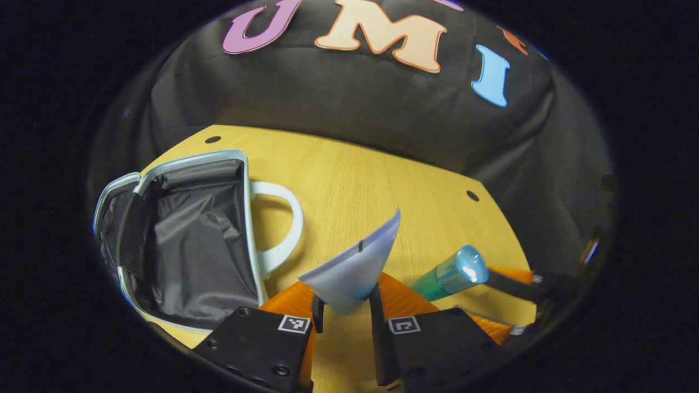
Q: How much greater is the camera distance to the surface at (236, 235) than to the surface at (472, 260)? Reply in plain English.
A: by 0.112 m
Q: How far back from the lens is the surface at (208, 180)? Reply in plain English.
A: About 0.247 m.
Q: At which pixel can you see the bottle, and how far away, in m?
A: (448, 277), 0.101 m
